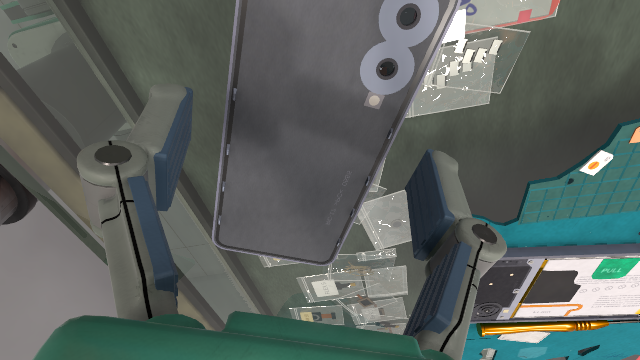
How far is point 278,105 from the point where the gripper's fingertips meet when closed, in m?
0.027

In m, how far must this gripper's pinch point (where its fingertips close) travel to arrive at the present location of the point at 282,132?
0.026

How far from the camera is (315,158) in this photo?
155 millimetres

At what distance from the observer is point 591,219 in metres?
0.178

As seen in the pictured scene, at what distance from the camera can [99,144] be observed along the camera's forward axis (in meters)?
0.081

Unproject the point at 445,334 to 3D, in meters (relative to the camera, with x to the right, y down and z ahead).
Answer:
(0.028, 0.035, 0.073)

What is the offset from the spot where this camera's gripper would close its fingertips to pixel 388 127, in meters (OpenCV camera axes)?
(0.034, -0.013, 0.018)

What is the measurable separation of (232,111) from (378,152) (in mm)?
68

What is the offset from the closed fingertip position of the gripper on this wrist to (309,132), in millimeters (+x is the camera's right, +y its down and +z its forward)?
(-1, -11, 19)

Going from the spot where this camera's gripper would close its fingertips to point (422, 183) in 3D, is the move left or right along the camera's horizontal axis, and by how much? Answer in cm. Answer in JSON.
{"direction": "right", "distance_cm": 4.4}

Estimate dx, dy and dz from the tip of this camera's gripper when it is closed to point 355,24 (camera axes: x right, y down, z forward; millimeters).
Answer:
(17, -46, -9)

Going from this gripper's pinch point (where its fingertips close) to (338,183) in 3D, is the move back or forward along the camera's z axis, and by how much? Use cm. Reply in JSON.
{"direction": "forward", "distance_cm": 3.8}

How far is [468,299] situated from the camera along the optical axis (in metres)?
0.078

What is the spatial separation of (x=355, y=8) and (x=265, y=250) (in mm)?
140

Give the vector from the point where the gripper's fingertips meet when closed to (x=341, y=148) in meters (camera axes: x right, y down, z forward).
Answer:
(0.014, -0.004, 0.025)

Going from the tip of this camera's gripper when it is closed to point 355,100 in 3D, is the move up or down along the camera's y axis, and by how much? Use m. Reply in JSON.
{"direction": "up", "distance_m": 0.023}

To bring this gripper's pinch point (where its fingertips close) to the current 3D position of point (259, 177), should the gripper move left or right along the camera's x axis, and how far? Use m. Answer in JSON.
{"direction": "left", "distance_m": 0.026}

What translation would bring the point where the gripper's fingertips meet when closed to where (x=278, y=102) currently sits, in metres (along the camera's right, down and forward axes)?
(-0.014, -0.022, 0.010)

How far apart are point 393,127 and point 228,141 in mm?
75

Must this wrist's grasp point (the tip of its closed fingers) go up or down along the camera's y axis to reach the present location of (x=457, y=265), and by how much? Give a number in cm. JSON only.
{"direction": "down", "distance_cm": 3.3}
